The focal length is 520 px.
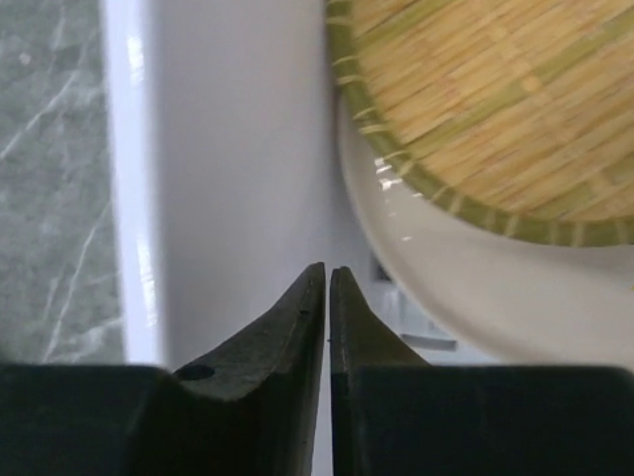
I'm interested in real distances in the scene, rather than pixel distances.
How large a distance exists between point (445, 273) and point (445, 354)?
2.72 inches

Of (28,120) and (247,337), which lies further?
(28,120)

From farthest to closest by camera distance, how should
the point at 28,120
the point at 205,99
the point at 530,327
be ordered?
the point at 28,120, the point at 530,327, the point at 205,99

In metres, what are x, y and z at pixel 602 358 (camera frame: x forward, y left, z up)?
(0.201, -0.113, -0.047)

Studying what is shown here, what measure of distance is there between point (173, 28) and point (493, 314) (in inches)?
6.37

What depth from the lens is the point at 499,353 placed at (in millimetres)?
212

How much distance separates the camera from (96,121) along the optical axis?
316 millimetres

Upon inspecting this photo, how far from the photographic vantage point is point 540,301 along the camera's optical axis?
0.206 m

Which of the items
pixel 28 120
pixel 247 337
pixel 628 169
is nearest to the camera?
pixel 247 337

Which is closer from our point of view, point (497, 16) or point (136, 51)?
point (136, 51)

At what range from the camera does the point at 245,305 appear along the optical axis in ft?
0.545

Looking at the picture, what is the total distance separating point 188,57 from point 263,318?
68 mm

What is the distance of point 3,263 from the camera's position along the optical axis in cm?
36.3

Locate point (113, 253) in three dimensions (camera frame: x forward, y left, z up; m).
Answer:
(0.336, 0.128, -0.009)

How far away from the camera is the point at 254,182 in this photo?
6.44 inches

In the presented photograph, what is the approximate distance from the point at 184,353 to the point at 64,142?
0.239 m

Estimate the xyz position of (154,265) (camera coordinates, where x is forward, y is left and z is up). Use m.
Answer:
(0.128, 0.039, -0.006)

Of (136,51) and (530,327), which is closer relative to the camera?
(136,51)

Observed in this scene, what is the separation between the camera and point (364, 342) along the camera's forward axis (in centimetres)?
8.9

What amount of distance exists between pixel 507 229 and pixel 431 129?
0.152 ft

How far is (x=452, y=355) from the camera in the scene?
267 mm

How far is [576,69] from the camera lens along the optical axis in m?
0.180

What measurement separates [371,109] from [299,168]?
37mm
